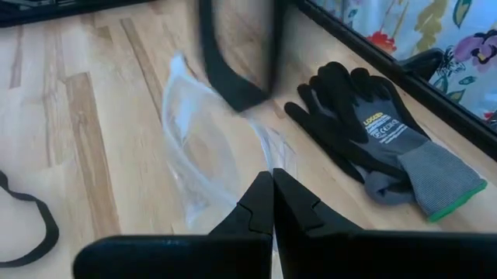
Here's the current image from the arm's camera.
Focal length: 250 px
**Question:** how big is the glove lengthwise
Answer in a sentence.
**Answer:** In the real world, the longest dimension of the glove is about 21.3cm.

